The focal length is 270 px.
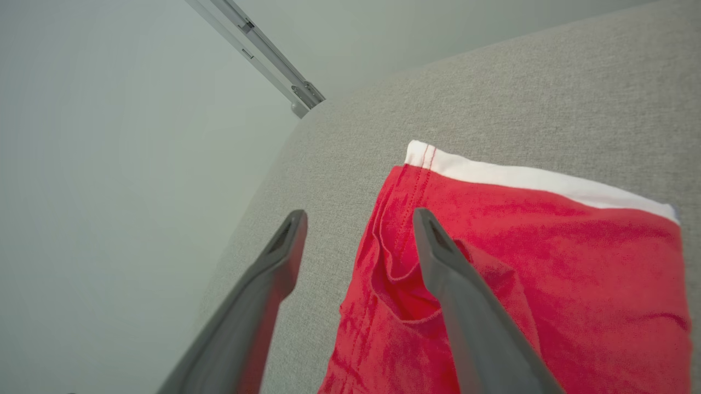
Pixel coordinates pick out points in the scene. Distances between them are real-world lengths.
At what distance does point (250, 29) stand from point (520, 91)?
0.898 m

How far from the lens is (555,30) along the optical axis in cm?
27.1

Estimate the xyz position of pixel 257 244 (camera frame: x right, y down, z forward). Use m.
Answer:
(-0.133, 0.071, 0.390)

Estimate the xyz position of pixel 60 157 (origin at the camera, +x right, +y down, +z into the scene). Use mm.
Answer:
(-610, -79, 542)

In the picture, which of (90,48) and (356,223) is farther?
(90,48)

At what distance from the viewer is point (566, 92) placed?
211 millimetres

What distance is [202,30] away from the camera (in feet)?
2.427

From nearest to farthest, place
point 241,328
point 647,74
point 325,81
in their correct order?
1. point 241,328
2. point 647,74
3. point 325,81

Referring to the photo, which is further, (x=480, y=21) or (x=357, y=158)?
(x=480, y=21)

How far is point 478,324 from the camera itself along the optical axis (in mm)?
63

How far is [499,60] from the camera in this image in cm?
28.5

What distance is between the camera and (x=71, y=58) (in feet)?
1.796

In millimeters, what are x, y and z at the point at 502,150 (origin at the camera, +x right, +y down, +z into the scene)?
(122, -36, 217)

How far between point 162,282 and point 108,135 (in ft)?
1.239

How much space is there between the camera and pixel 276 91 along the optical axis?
2.992ft

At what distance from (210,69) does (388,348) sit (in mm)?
864

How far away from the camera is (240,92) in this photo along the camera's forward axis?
32.47 inches

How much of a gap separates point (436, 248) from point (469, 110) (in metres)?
0.222

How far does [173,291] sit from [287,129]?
591 millimetres

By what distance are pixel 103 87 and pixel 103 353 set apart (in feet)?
1.961

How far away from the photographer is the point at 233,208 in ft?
2.665

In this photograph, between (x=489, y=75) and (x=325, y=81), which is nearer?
(x=489, y=75)

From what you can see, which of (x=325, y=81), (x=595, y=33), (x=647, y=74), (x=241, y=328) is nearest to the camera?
(x=241, y=328)
